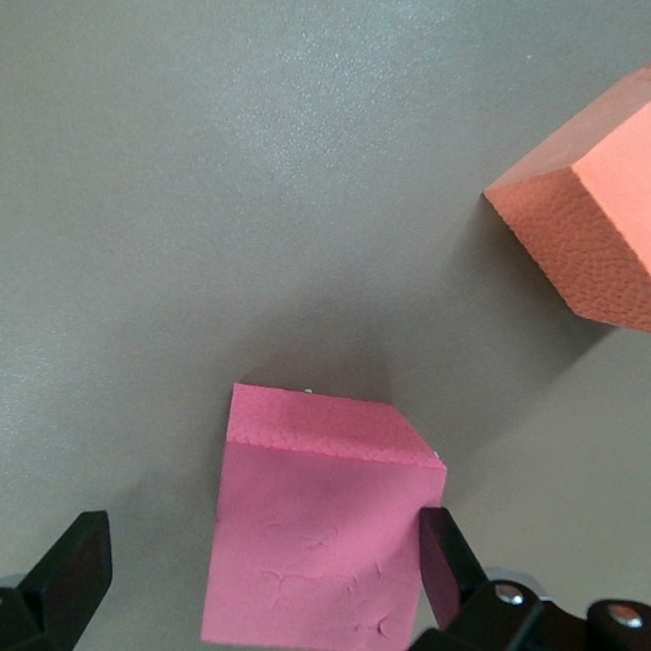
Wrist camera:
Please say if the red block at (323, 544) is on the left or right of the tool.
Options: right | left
right
